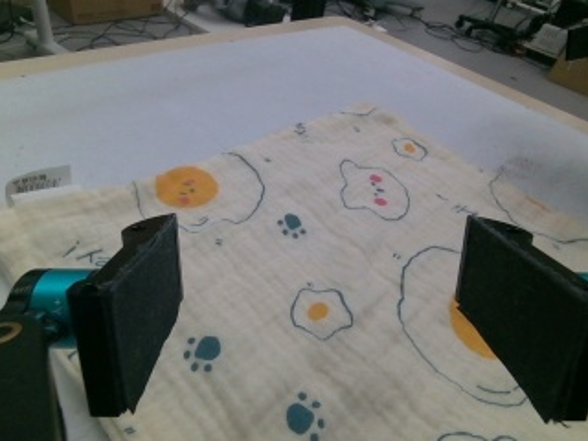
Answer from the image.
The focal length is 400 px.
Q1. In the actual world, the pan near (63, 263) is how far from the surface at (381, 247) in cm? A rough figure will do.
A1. pan not found

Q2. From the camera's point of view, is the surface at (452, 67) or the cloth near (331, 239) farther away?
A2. the surface at (452, 67)

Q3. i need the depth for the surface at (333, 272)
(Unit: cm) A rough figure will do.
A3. around 20 centimeters

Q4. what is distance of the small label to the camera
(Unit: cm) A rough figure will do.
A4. around 21 centimeters

